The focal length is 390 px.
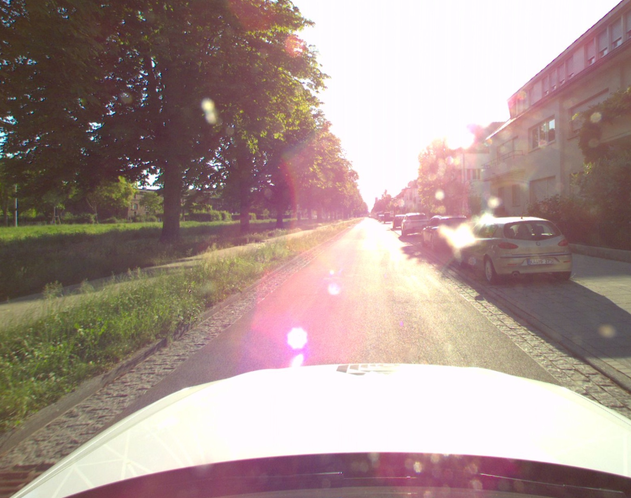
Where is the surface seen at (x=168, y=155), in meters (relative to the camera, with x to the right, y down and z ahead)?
(-4.84, -3.16, 13.74)

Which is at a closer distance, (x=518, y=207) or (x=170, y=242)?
(x=170, y=242)

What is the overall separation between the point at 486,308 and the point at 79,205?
80.6 metres

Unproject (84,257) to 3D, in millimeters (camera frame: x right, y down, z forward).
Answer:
(-6497, 169, 12261)

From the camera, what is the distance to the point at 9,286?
796 cm

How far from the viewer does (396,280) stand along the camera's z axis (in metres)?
8.79

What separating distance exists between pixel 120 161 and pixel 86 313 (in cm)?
1044

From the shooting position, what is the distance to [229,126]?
13483 millimetres

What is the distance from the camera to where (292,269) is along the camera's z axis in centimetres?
1119

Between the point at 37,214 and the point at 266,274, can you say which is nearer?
the point at 266,274

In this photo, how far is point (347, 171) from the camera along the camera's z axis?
183ft

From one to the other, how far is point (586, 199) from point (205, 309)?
1284cm

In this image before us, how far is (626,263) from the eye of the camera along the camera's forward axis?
9099 mm

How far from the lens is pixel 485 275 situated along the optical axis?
882cm

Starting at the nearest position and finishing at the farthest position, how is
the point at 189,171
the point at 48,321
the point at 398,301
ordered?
the point at 48,321, the point at 398,301, the point at 189,171

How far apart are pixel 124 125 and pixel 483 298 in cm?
1114

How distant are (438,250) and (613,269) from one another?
7.18 metres

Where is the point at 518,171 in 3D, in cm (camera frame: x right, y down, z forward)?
(1289, -476, 2295)

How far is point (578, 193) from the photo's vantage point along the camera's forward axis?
11713 mm

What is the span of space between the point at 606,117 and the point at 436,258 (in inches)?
307

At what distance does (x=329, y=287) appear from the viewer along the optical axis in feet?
26.9

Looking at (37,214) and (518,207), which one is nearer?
(518,207)

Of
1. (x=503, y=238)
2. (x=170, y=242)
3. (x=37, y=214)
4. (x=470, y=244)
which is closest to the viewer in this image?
(x=503, y=238)
